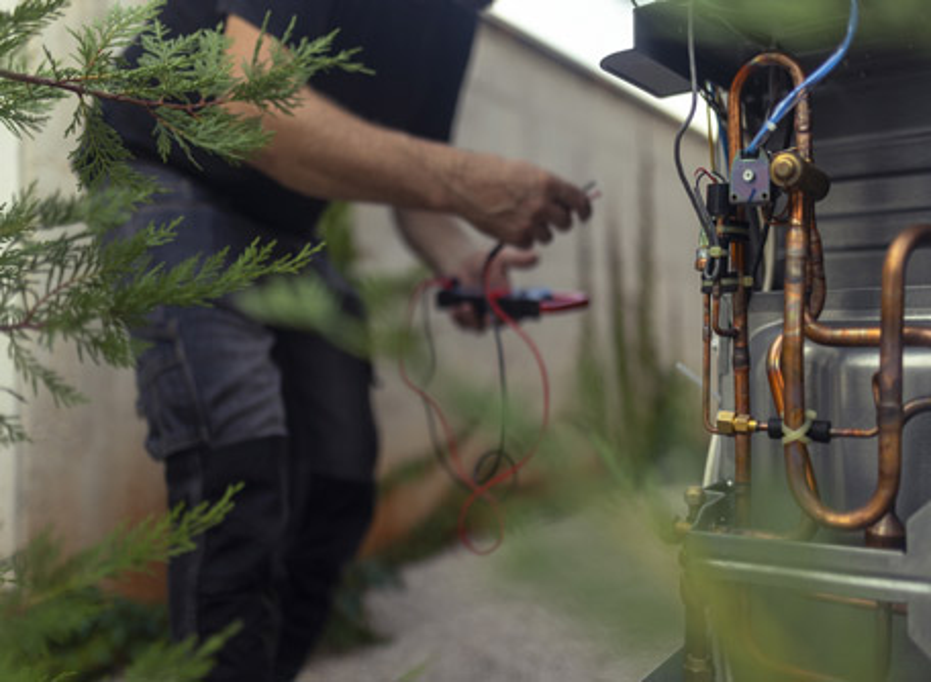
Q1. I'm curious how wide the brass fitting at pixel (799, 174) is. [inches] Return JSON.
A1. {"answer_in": 1.0}

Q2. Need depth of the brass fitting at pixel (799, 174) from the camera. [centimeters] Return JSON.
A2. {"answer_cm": 99.2}

